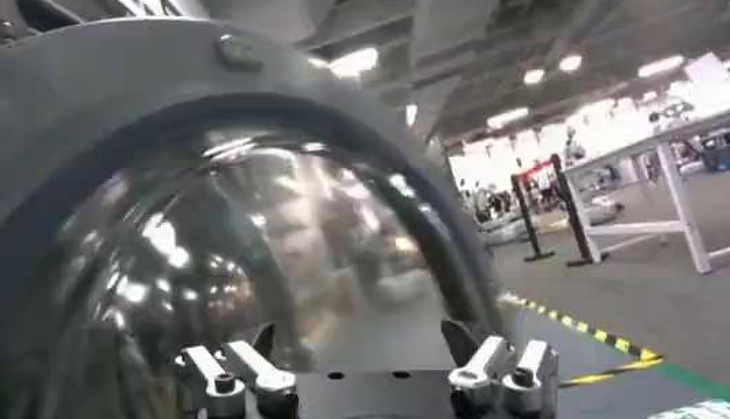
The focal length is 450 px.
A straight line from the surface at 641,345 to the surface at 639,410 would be 1.7 ft long.
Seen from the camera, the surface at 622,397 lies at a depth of 4.4 ft.
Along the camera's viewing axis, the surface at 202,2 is 16.1 ft out.
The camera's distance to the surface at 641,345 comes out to 5.6 ft.
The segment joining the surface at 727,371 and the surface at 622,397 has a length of 0.9 ft.
